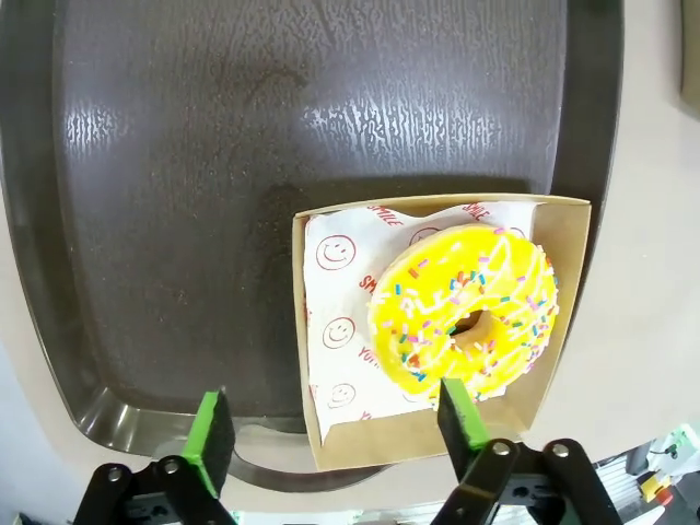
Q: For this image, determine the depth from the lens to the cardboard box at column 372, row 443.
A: Roughly 0.212 m.
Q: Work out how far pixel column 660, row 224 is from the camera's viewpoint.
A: Roughly 0.211 m.
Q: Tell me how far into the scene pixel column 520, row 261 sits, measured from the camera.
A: Roughly 0.161 m.
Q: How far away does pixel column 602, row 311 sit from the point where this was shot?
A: Roughly 0.232 m.
